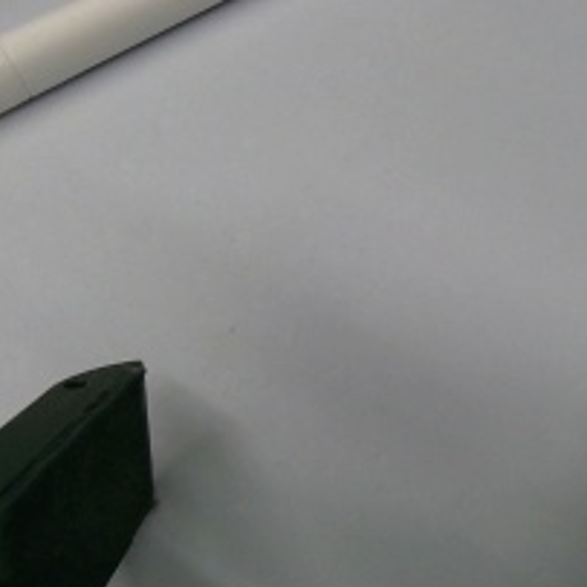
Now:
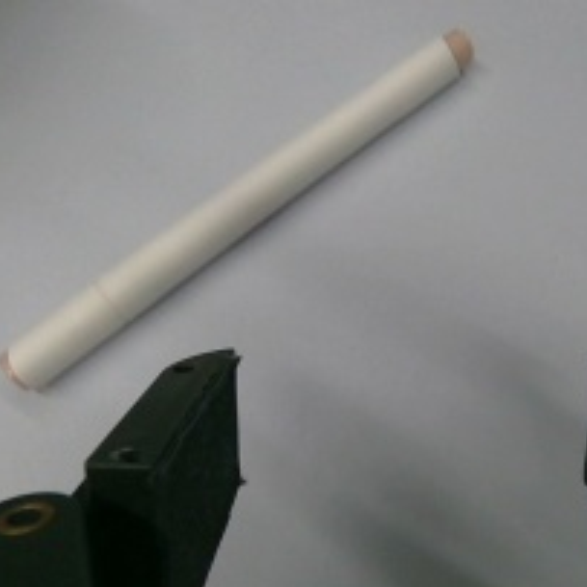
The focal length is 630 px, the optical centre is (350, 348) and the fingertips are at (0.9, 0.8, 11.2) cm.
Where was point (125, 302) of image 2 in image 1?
[34, 70]
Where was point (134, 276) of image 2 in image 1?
[43, 40]
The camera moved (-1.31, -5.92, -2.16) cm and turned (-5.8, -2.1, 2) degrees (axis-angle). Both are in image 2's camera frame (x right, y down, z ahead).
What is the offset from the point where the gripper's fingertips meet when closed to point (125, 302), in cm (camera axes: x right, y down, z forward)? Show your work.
Match in image 1: (34, 70)
Lens distortion: small
Without the rotation = (34, 70) rotated by (5.8, 2.1, -2) degrees = (36, 7)
Disparity in y = 7 - 302 = -295 px
Pixels from centre = 7 - 348 = -341 px
Depth = (focal length * move down - pixels from centre * move ahead) / disparity = (630 * (-5.92) - (-341) * (-2.16)) / (-295) = (-3729.6 - 736.56) / (-295) = -4466.16 / (-295) = 15.1 cm
Right of the camera = (x - centre x) * depth / focal length = (125 - 350) * 15.1 / 630 = -5.4 cm
Down from the camera = (y - centre y) * depth / focal length = (302 - 348) * 15.1 / 630 = -1.1 cm
From the fingertips = (right, down, depth) - fingertips = (-5.4, -1.1, 15.1) - (0.9, 0.8, 11.2) = (-6.3, -1.9, 3.9) cm
Between the fingers? no
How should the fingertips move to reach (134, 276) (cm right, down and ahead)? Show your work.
Match in image 1: (43, 40)
Lens distortion: small
Without the rotation = (43, 40) rotated by (5.8, 2.1, -2) degrees = (43, -26)
Disparity in y = -26 - 276 = -302 px
Pixels from centre = -26 - 348 = -374 px
Depth = (focal length * move down - pixels from centre * move ahead) / disparity = (630 * (-5.92) - (-374) * (-2.16)) / (-302) = (-3729.6 - 807.84) / (-302) = -4537.44 / (-302) = 15.0 cm
Right of the camera = (x - centre x) * depth / focal length = (134 - 350) * 15.0 / 630 = -5.1 cm
Down from the camera = (y - centre y) * depth / focal length = (276 - 348) * 15.0 / 630 = -1.7 cm
From the fingertips = (right, down, depth) - fingertips = (-5.1, -1.7, 15.0) - (0.9, 0.8, 11.2) = (-6.0, -2.5, 3.8) cm
Between the fingers? no
